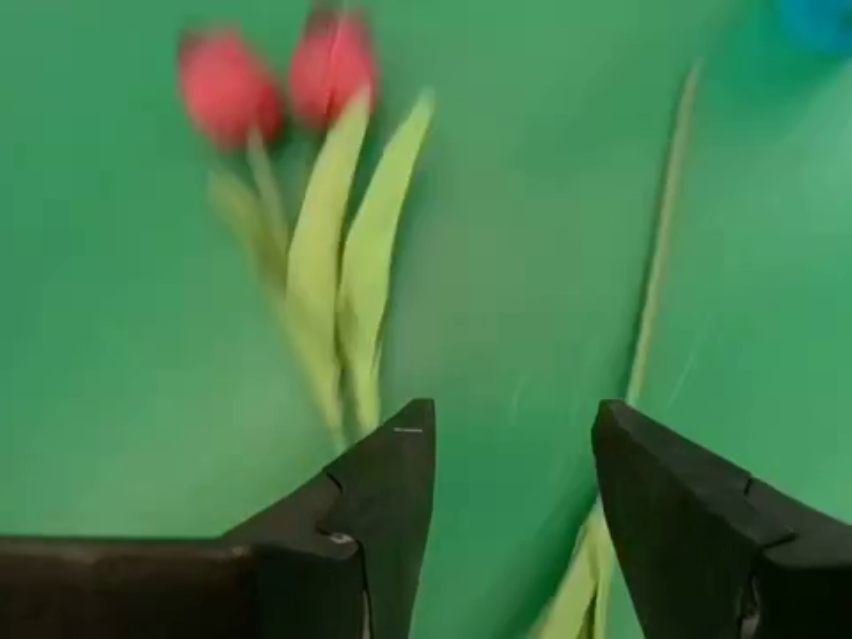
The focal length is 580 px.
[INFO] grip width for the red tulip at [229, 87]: 1.2 inches
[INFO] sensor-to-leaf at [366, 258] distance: 8.7 inches
